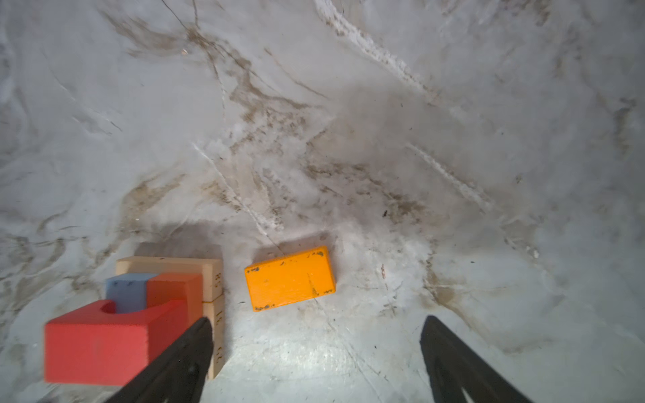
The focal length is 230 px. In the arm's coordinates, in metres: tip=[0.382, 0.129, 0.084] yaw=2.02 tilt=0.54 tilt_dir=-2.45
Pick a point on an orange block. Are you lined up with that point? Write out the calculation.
Orange block: pixel (289, 277)
Spot straight below the gripper: (327, 287)
Offset right in the picture ≈ -0.026 m
Offset up in the picture ≈ 0.005 m
Picture right, in the arm's axes = (cos(yaw), sin(yaw)) = (cos(2.02), sin(2.02)) = (-0.434, 0.901)
Picture up, in the arm's axes = (-sin(yaw), cos(yaw)) = (-0.901, -0.434)
Move = offset right · picture right + offset up · picture up = -0.026 · (-0.434, 0.901) + 0.005 · (-0.901, -0.434) = (0.007, -0.026) m
New position = tip + move = (0.382, 0.129) + (0.007, -0.026) = (0.389, 0.103) m
Length of the move = √(0.007² + (-0.026)²) = 0.027 m
Lined up (within 0.02 m)? 0.027 ≥ 0.02, so no
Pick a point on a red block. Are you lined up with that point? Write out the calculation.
Red block: pixel (98, 343)
Spot straight below the gripper: (327, 287)
Offset right in the picture ≈ -0.108 m
Offset up in the picture ≈ -0.015 m
Picture right, in the arm's axes = (cos(yaw), sin(yaw)) = (cos(2.02), sin(2.02)) = (-0.434, 0.901)
Picture up, in the arm's axes = (-sin(yaw), cos(yaw)) = (-0.901, -0.434)
Move = offset right · picture right + offset up · picture up = -0.108 · (-0.434, 0.901) + (-0.015) · (-0.901, -0.434) = (0.060, -0.091) m
New position = tip + move = (0.382, 0.129) + (0.060, -0.091) = (0.442, 0.038) m
Length of the move = √(0.060² + (-0.091)²) = 0.109 m
Lined up (within 0.02 m)? 0.109 ≥ 0.02, so no
